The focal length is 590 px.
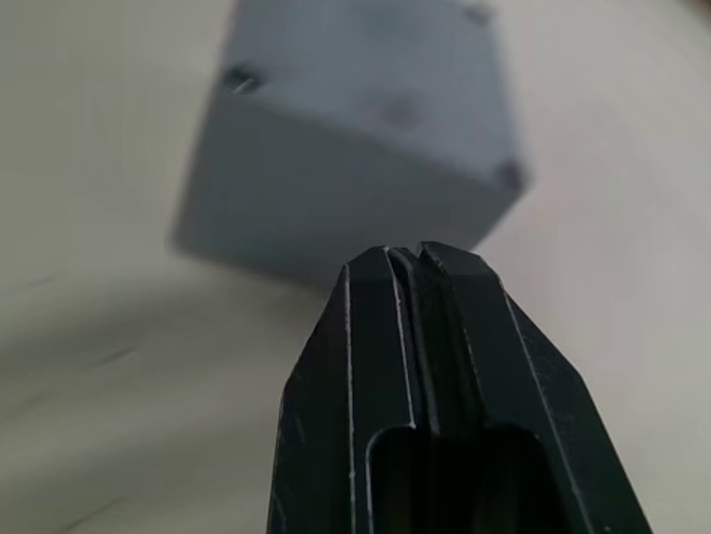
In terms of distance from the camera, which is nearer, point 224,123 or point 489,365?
point 489,365

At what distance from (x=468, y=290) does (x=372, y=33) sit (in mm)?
100

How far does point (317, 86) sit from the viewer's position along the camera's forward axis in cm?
12.9

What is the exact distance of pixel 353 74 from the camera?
137mm

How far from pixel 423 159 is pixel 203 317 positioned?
63 mm

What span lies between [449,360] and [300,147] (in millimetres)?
76

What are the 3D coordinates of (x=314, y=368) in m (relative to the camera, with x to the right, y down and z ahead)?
(-0.005, 0.012, 0.069)

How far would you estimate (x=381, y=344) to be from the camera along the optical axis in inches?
2.63

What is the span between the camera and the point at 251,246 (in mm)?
152

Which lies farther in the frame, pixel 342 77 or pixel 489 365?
pixel 342 77

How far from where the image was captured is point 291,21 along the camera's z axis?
0.458ft

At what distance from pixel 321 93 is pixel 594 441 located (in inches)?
3.64

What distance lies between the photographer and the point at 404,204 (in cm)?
14.2

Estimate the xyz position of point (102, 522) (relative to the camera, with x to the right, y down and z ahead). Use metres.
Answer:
(-0.046, 0.046, 0.107)

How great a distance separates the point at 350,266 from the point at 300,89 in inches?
2.21

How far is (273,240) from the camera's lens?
15.1 centimetres

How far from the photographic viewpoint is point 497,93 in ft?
0.532

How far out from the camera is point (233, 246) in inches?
6.02

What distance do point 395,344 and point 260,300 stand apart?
3.44 inches

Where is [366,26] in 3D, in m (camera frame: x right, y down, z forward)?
(0.003, -0.063, 0.152)
